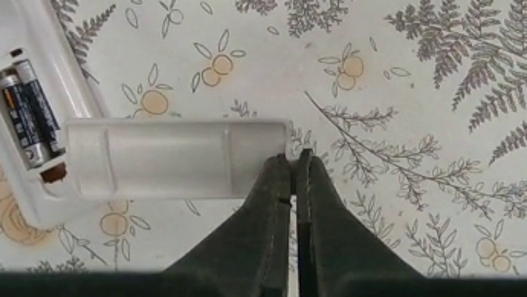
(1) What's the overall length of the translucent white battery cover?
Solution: 2.0 inches
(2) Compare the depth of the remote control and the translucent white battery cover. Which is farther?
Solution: The remote control
